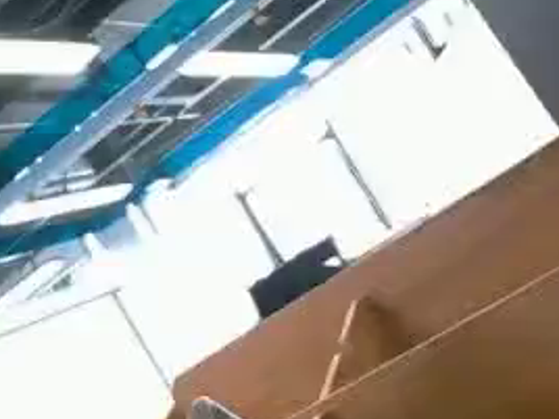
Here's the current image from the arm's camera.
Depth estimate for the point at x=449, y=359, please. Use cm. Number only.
22.7
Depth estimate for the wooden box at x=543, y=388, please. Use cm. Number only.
21.8
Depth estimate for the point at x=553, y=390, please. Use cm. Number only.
21.6
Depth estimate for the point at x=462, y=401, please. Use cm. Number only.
22.8
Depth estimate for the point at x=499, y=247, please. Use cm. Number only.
26.0
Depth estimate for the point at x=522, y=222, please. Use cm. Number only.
25.4
